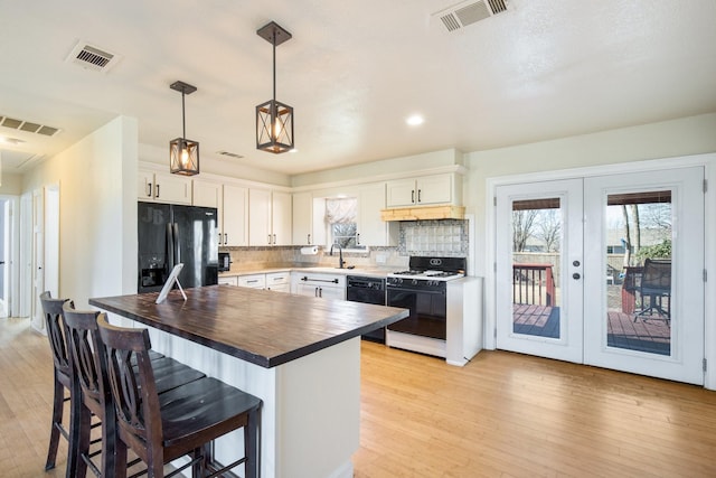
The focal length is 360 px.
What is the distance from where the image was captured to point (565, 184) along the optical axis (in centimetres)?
386

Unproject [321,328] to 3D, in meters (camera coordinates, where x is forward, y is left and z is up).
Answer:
(1.65, 0.17, -0.41)

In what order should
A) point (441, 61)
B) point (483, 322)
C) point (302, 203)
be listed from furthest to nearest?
point (302, 203) > point (483, 322) > point (441, 61)

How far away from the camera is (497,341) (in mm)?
4305

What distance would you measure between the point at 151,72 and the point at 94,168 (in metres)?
1.87

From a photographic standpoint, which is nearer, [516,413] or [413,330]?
[516,413]

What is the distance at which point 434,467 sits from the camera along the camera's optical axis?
2.12 meters

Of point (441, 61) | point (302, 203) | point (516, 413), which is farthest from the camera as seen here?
point (302, 203)

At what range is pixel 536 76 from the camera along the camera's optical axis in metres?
2.47

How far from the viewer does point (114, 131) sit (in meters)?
3.30

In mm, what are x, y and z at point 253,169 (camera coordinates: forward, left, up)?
(5465, 1595, 1058)

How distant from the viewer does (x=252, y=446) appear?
4.95 ft

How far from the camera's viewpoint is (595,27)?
75.2 inches

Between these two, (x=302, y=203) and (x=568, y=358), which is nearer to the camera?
(x=568, y=358)

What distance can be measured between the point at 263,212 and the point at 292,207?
0.61m

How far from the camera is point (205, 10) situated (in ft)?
5.79

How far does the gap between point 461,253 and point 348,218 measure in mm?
1822

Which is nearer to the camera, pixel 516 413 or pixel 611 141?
pixel 516 413

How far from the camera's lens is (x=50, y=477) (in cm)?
200

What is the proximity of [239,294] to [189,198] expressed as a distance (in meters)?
2.42

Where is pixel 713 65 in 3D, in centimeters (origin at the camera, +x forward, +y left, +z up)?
(231, -229, 112)

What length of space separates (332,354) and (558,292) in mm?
3160

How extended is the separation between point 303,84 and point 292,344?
1.94 meters
